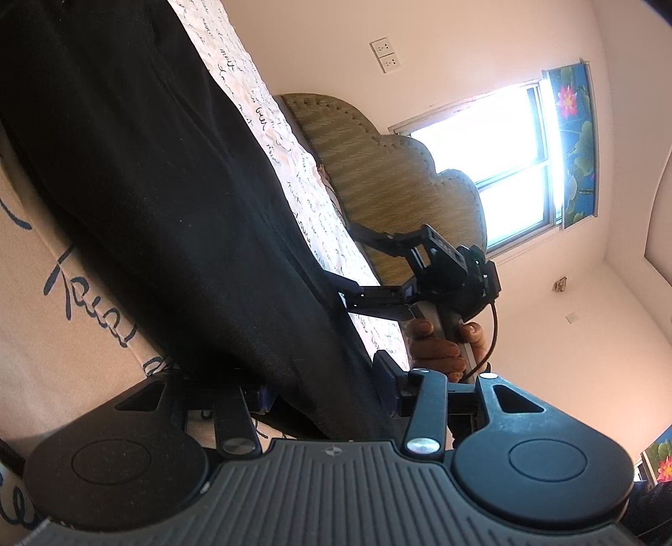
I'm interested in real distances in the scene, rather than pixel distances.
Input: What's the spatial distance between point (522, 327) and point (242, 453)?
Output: 2.83 m.
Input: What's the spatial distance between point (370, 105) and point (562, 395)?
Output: 2.35 m.
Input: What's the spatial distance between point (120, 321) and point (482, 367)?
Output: 0.33 m.
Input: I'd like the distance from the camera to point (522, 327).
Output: 2.32 m.
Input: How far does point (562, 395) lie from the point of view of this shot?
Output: 1.77 m.
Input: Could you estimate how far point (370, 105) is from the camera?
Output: 1.33 m.
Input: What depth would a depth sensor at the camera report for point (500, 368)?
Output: 2.19 m.
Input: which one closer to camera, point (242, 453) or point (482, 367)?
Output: Point (242, 453).
